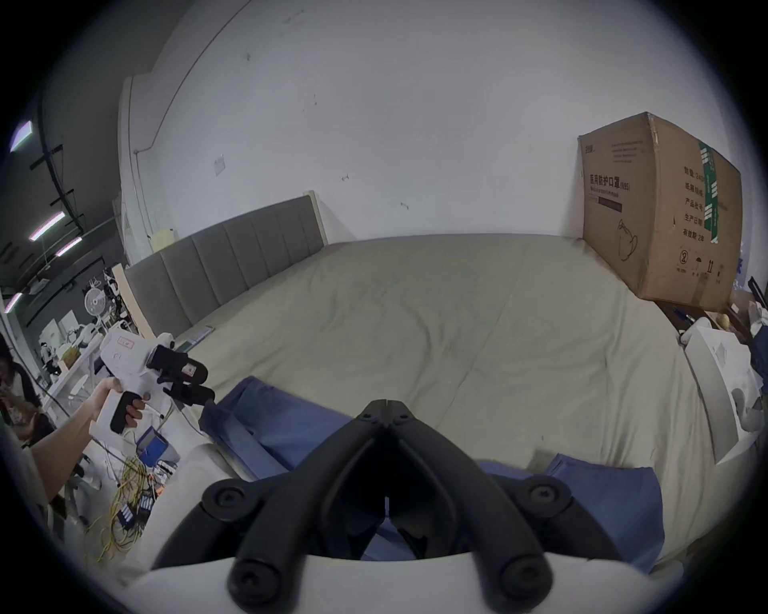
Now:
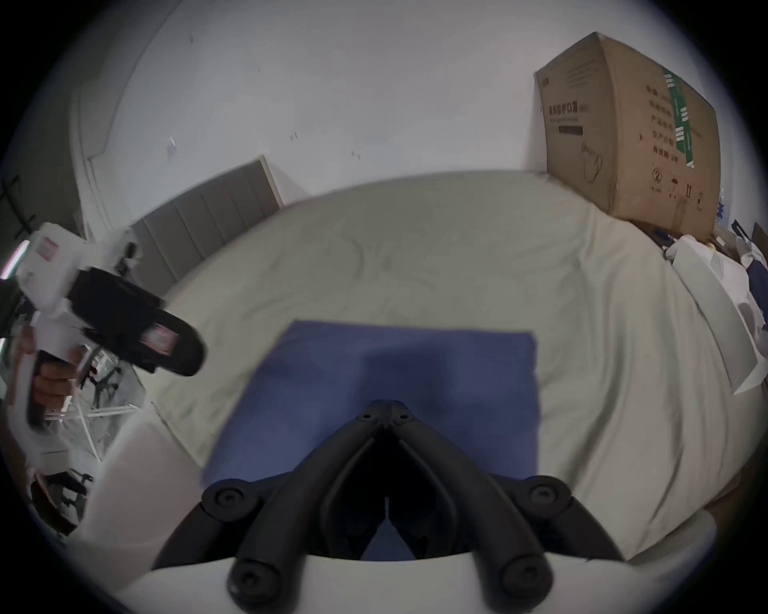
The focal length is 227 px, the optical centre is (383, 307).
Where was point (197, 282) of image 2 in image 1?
[245, 314]
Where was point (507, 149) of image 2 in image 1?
[547, 214]
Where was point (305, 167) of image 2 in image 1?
[353, 210]
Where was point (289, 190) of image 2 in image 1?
[335, 229]
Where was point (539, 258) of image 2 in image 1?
[574, 355]
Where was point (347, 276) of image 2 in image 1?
[416, 356]
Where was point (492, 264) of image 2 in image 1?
[538, 359]
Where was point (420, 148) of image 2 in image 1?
[466, 207]
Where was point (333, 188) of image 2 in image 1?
[378, 234]
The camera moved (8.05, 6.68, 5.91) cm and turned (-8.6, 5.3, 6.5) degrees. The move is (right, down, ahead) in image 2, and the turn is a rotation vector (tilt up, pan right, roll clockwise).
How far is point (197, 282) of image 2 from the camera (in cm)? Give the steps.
Match in image 1: (245, 314)
Lens distortion: too large to triangulate
Depth ≈ 58.9 cm
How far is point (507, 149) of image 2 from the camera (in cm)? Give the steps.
Match in image 1: (547, 214)
Lens distortion: too large to triangulate
Depth ≈ 77.1 cm
